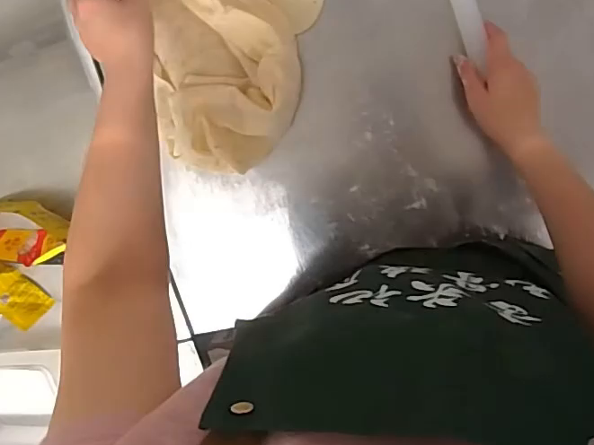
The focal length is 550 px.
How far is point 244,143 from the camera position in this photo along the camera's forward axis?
0.56 m

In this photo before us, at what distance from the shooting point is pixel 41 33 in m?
0.60

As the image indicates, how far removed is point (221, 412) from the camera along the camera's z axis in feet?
0.89

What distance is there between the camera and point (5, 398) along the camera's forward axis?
76.5cm

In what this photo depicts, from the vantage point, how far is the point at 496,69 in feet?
1.61

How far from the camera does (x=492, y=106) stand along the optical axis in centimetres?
48.2

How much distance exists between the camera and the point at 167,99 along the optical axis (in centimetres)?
56.5
